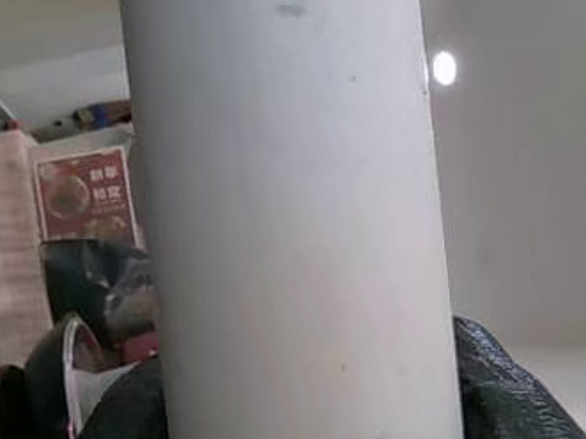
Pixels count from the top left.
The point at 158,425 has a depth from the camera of seven centimetres.
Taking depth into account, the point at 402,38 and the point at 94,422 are five centimetres apart.
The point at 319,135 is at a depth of six centimetres.
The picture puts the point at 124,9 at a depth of seven centimetres.
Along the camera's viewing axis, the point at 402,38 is seven centimetres out.
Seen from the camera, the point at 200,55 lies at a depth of six centimetres.
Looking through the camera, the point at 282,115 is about six centimetres away.
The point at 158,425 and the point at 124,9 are four centimetres apart.
